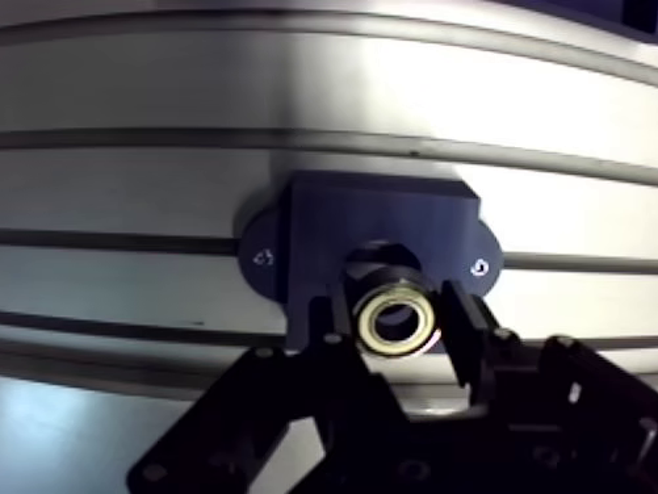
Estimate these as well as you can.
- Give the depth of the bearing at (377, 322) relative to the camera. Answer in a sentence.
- Looking through the camera, the bearing at (377, 322) is about 18.1 centimetres away.
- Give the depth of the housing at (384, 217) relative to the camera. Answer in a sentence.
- Looking through the camera, the housing at (384, 217) is about 19.5 centimetres away.
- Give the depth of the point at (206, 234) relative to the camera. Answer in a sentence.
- Looking through the camera, the point at (206, 234) is about 22.0 centimetres away.
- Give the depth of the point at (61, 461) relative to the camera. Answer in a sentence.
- Looking through the camera, the point at (61, 461) is about 26.6 centimetres away.
